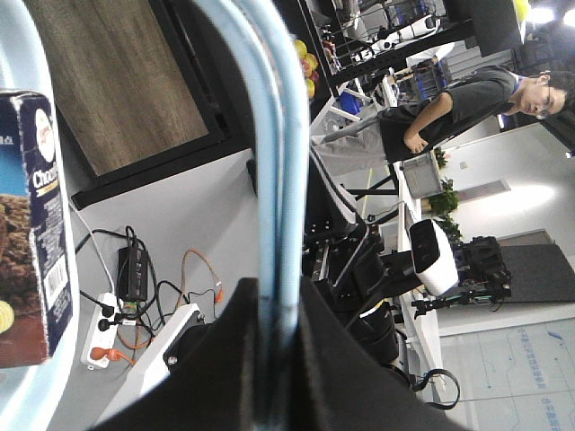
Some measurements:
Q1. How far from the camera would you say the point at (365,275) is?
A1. 38.0 cm.

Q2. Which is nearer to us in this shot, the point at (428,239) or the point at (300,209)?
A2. The point at (300,209).

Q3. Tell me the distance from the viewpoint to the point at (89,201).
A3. 137.9 cm.

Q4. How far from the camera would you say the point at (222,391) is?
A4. 6.5 cm.

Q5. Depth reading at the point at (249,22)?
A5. 8.1 cm.

